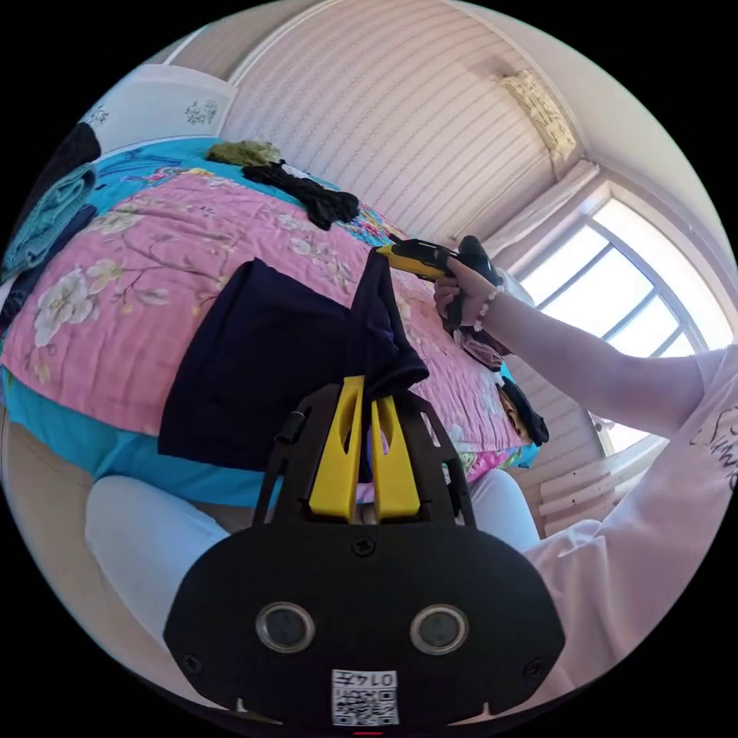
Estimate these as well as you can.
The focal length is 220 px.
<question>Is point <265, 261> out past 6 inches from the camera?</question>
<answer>yes</answer>
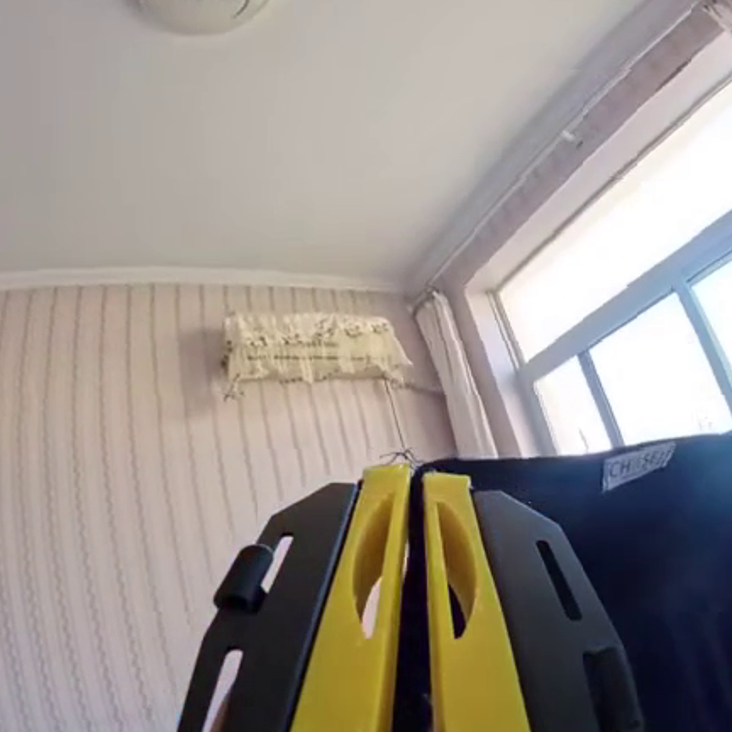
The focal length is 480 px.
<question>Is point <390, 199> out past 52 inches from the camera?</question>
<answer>yes</answer>
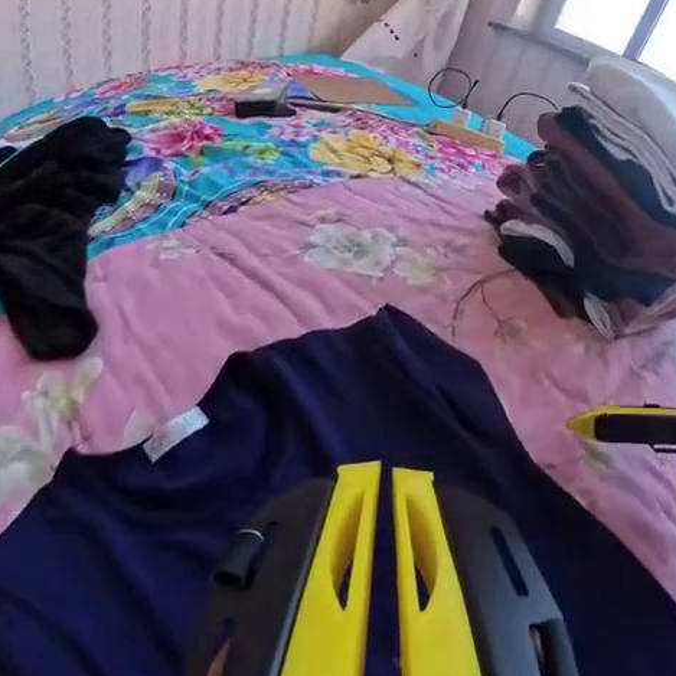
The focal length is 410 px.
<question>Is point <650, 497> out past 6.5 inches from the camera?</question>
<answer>yes</answer>
